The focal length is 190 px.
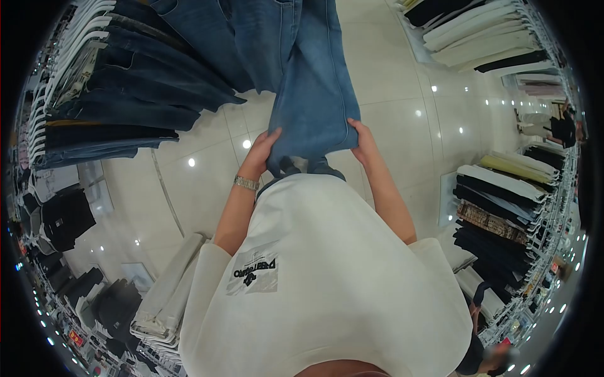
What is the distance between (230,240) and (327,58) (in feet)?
1.79

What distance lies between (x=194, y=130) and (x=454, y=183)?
229.5cm

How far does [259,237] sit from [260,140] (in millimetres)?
266

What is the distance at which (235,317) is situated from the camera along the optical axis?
0.612 feet

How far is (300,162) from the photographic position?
1473 millimetres

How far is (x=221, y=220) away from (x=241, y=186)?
98 mm

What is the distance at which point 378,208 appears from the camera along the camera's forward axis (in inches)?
18.51

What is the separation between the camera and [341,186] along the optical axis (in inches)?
16.07

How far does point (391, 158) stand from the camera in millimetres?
1501

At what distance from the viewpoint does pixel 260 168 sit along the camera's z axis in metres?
0.49

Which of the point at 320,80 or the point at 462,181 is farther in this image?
the point at 462,181

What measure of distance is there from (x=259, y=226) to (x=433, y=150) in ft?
5.92

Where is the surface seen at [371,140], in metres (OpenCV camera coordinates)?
(0.182, -0.116, 0.468)

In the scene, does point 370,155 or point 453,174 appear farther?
point 453,174

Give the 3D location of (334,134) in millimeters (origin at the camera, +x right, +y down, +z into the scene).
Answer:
(87, -131, 482)

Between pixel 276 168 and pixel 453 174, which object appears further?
pixel 453 174

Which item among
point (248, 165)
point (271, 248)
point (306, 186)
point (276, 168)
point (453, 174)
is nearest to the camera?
point (271, 248)

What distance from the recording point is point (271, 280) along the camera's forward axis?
0.22m

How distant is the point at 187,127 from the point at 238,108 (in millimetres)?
435

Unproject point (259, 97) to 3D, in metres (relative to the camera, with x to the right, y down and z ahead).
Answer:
(-0.322, -0.673, 1.341)

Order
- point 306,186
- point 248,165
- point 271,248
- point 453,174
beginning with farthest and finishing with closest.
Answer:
point 453,174 → point 248,165 → point 306,186 → point 271,248

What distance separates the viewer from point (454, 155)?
4.689 feet

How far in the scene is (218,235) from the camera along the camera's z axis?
1.347 ft
